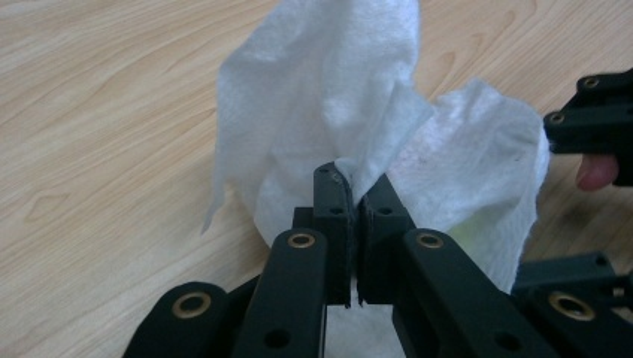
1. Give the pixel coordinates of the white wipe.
x=336, y=97
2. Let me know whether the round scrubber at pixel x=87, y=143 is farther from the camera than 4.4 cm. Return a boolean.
round scrubber not found
